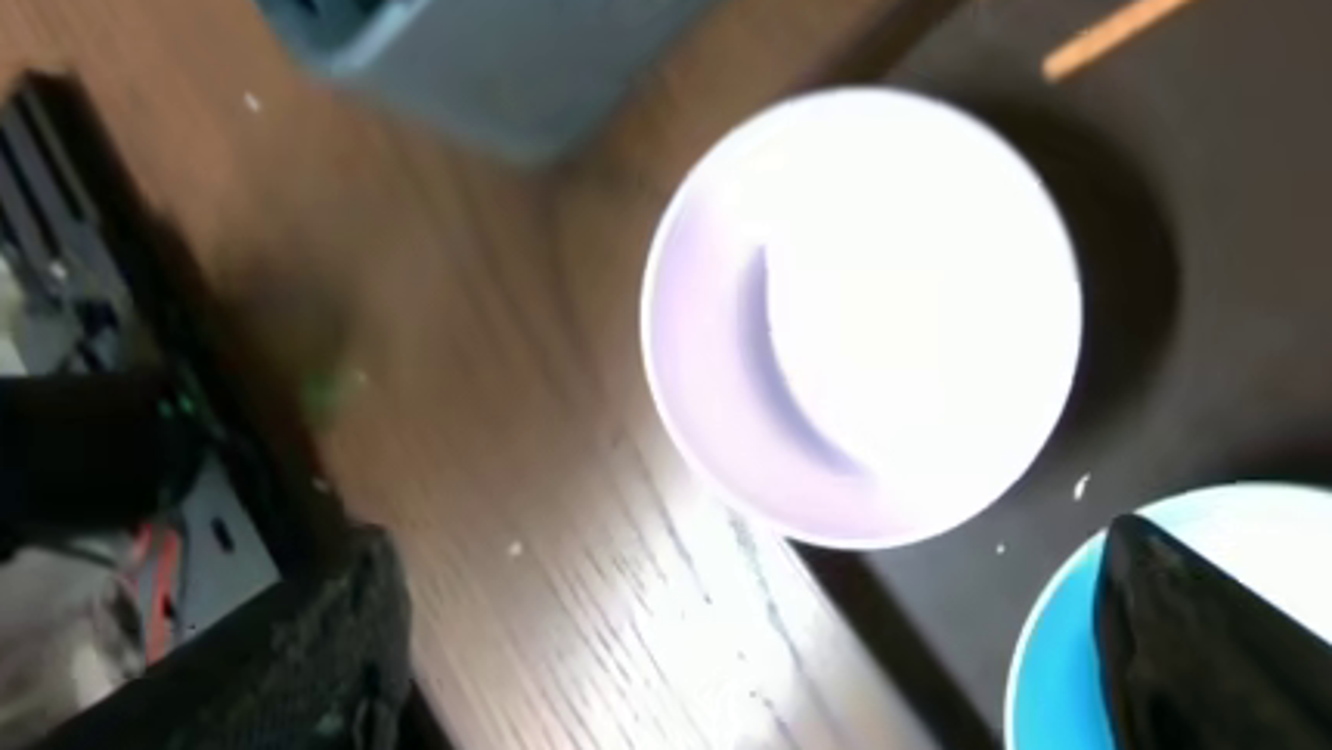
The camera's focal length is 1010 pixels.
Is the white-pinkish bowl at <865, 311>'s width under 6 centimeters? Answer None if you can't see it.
No
